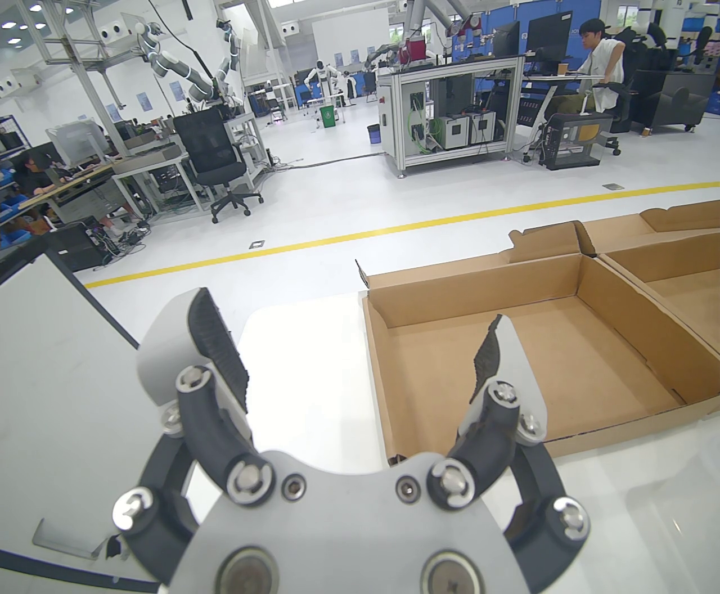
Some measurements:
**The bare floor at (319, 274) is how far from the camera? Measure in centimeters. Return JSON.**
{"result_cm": 187.2}

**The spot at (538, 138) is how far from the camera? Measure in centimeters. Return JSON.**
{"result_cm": 289.3}

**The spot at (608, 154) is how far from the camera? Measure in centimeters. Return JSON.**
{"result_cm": 263.0}

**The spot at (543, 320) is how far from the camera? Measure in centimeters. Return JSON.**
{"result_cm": 36.7}

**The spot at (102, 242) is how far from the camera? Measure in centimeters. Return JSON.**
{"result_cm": 272.0}

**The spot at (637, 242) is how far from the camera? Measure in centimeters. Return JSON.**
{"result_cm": 36.1}

